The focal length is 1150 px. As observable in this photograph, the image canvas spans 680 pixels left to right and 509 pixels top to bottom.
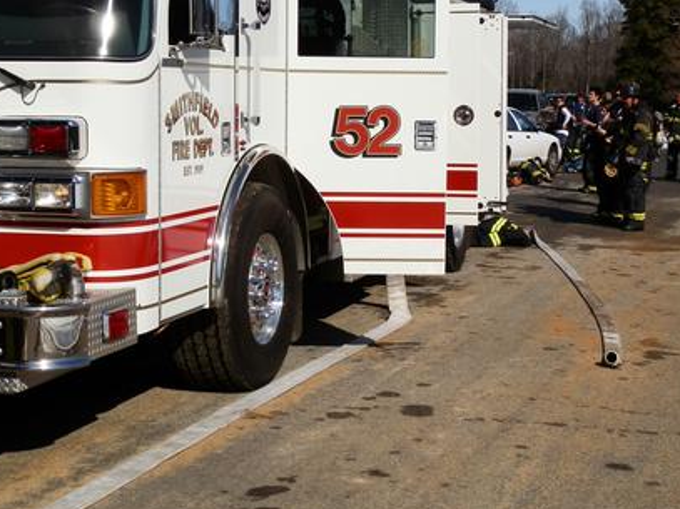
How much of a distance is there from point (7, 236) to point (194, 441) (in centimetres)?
128

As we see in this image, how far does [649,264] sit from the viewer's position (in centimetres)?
1153

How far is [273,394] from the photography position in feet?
20.1

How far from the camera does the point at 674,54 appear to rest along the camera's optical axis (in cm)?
4967

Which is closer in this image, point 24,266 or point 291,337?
point 24,266

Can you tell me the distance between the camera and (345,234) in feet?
23.2

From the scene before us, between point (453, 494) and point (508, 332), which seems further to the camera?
point (508, 332)

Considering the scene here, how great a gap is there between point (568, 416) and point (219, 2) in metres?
2.72

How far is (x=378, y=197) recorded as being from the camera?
701cm

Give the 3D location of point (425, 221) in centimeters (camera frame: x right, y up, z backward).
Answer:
(52, 20, -701)

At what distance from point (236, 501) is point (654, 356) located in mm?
3704

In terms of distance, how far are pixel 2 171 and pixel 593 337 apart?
177 inches

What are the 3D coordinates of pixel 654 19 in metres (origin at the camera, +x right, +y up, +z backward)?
(15.85, 11.88, -57.12)

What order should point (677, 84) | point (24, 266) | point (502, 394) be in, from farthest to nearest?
point (677, 84), point (502, 394), point (24, 266)

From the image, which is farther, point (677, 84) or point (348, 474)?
point (677, 84)

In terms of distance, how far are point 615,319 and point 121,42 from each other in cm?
499

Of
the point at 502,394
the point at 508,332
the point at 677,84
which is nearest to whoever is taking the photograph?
the point at 502,394

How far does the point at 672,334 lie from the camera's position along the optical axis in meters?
8.07

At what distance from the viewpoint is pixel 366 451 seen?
5.25 m

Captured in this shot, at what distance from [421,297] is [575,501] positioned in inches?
189

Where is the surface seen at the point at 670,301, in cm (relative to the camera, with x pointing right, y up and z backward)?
(273, -39, -943)

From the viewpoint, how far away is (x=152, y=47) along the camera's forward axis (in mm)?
4915

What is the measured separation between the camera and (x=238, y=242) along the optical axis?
579 centimetres
